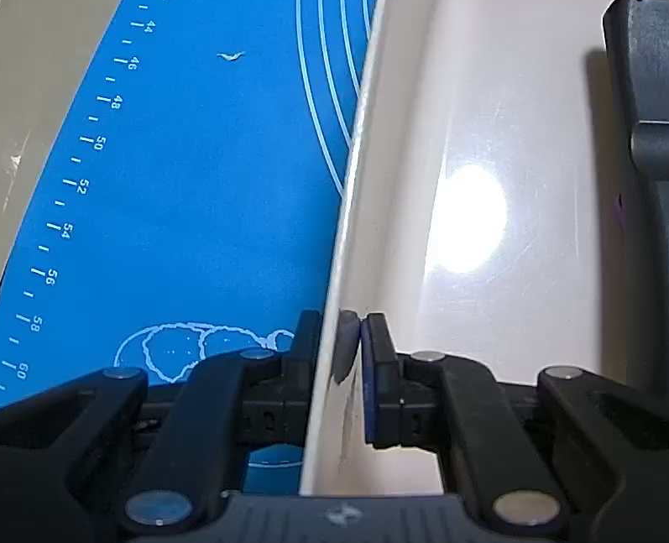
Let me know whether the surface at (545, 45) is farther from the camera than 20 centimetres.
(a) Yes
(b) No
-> a
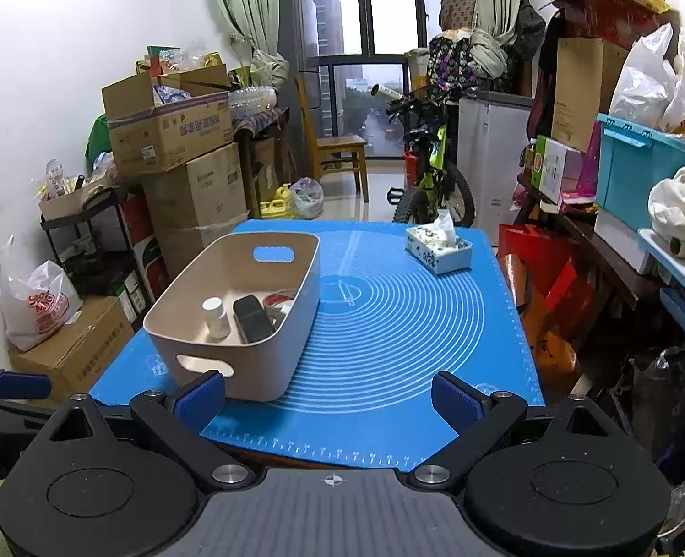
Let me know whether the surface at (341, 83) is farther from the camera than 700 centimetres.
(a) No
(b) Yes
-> a
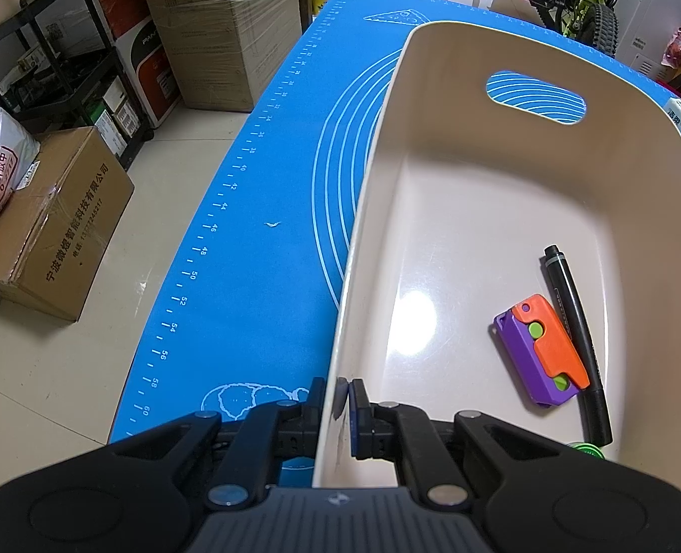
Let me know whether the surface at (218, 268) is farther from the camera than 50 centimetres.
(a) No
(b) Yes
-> a
